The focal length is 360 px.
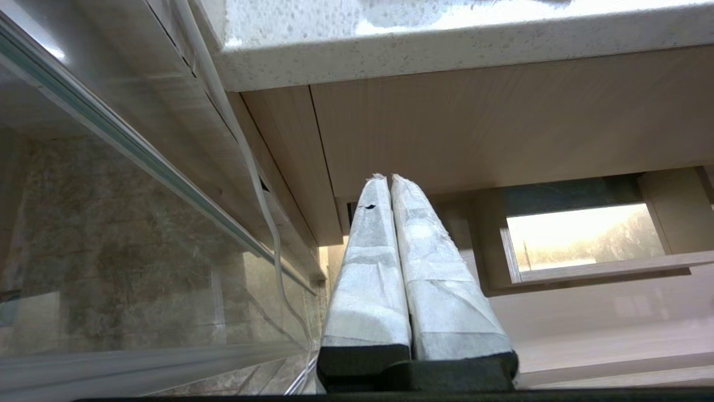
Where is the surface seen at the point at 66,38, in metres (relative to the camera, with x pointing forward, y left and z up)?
(0.159, 0.127, 0.075)

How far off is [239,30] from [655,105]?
16.67 inches

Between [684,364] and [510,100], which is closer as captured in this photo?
[510,100]

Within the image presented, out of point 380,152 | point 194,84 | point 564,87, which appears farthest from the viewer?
point 380,152

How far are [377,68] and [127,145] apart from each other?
0.163m

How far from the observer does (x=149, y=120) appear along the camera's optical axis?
0.217 meters

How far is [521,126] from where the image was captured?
39.5 centimetres

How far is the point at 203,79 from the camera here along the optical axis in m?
0.221

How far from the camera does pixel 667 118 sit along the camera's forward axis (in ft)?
1.358

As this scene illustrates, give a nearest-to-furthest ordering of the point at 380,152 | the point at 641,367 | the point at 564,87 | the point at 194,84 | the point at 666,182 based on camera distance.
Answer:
the point at 194,84
the point at 564,87
the point at 380,152
the point at 641,367
the point at 666,182

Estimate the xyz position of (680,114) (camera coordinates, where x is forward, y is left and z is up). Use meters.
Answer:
(0.408, -0.375, 0.106)

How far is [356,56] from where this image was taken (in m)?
0.235

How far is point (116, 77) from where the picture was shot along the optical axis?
18.8 centimetres

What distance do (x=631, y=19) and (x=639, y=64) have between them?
0.347 feet

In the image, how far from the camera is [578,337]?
2.225ft

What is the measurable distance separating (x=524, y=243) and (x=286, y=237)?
1.651 feet

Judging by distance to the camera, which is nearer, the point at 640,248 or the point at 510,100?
the point at 510,100

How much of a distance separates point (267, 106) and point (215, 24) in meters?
0.107

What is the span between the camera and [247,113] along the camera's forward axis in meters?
0.308

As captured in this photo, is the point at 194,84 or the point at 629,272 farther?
the point at 629,272

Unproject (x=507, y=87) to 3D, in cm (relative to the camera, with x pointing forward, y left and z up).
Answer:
(32.5, -13.9, 10.8)

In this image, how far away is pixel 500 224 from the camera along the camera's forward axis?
63.5 cm

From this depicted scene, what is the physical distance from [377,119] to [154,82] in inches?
7.86
